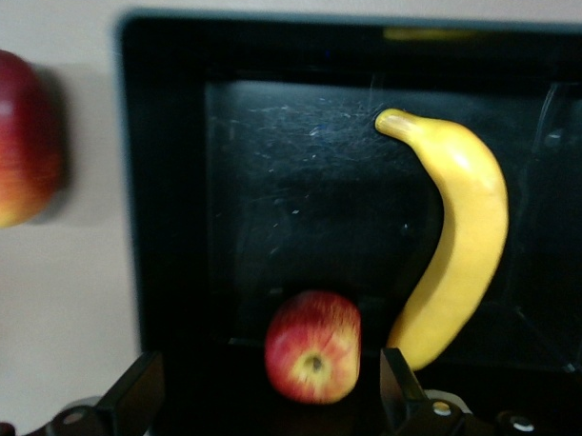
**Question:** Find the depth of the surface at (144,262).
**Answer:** About 19.7 centimeters from the camera.

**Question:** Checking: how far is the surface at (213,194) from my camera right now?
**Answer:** The surface at (213,194) sits about 27.7 centimeters away.

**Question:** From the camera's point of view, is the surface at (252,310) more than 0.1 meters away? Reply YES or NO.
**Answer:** YES

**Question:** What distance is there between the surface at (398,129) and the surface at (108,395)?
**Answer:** 20.9 centimeters

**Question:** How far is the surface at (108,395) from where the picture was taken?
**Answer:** Estimated at 11.7 centimeters.

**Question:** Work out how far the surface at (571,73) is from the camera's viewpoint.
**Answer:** 21.9 centimeters, roughly.

